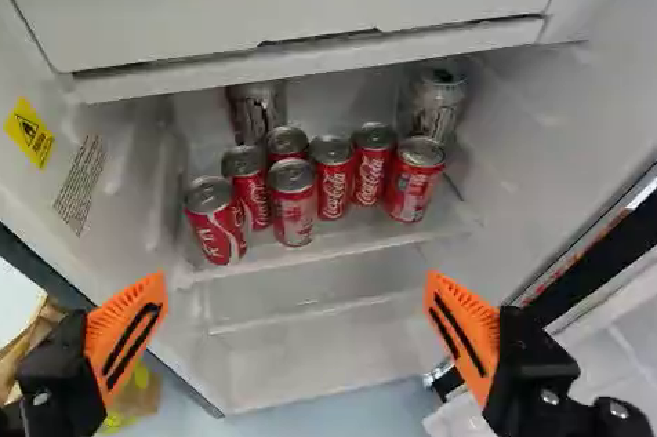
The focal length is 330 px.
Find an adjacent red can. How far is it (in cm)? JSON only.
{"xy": [289, 178], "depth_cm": 35.7}
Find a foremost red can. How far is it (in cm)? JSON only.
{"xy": [216, 215], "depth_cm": 33.6}
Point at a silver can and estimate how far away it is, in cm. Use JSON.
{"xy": [258, 109], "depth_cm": 42.1}
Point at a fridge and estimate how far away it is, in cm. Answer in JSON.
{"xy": [90, 3], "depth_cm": 17.3}
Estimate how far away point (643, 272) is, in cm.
20.2
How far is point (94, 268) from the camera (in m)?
0.23
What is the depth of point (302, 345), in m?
0.69
